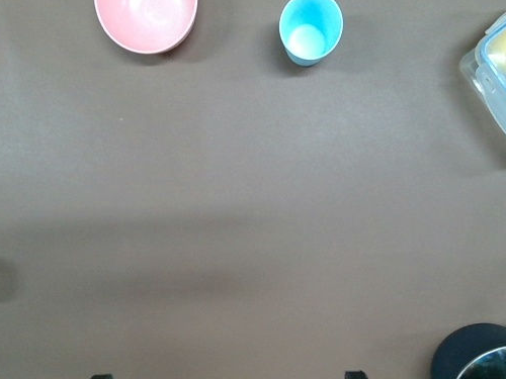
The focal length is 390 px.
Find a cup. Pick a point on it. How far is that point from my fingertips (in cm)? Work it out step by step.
Where the fingertips would meet: pixel (231, 377), depth ≈ 16.4 cm
Cup: pixel (312, 16), depth ≈ 52.4 cm
Ahead = object depth - fingertip depth = 52.4 - 16.4 = 36.0 cm
Right of the fingertips ≈ 8.4 cm
Down from the fingertips ≈ -35.4 cm
Straight-line distance = √(ahead² + right² + down²) = √(36.0² + 8.4² + (-35.4)²) = 51.2 cm
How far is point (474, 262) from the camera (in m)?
0.598
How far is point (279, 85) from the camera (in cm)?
56.0
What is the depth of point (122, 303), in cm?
63.6
